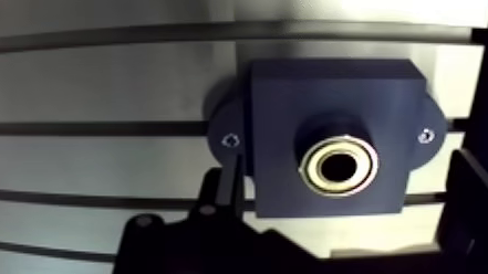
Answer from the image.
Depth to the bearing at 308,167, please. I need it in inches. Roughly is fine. 7 in
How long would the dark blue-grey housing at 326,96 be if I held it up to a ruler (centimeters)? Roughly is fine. 12 cm
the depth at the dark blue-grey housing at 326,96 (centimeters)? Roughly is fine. 18 cm
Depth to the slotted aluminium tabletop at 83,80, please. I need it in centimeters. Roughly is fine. 20 cm
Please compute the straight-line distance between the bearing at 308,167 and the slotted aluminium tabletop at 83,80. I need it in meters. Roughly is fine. 0.12 m
